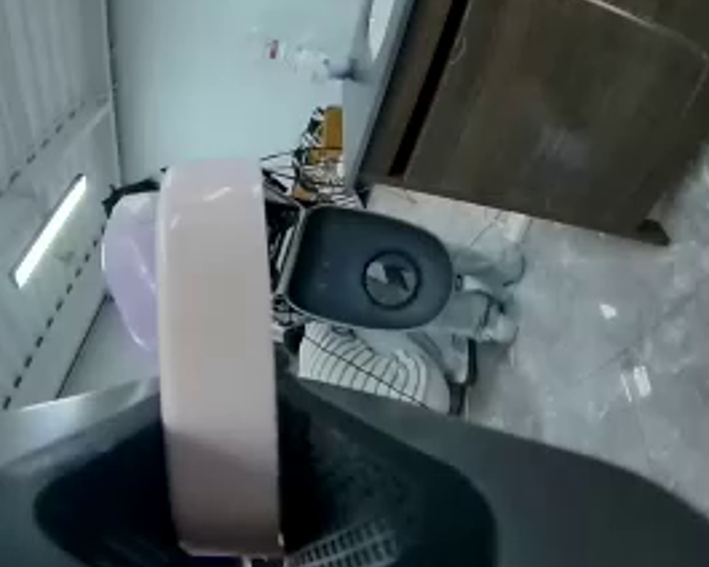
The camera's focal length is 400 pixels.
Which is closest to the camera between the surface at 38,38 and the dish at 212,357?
The dish at 212,357 is closer.
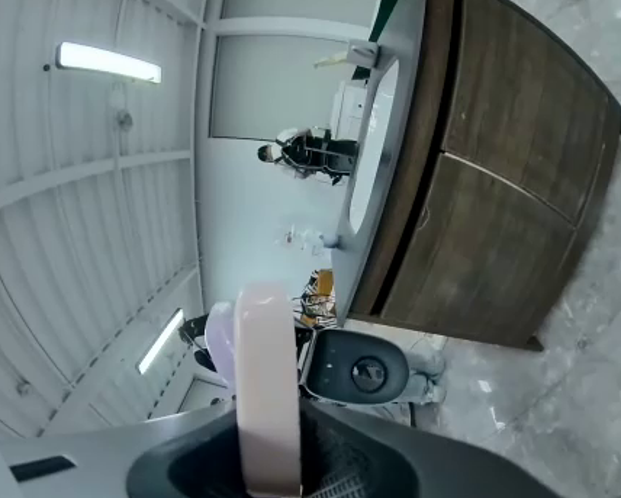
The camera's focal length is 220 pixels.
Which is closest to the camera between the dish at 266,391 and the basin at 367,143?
The dish is closer.
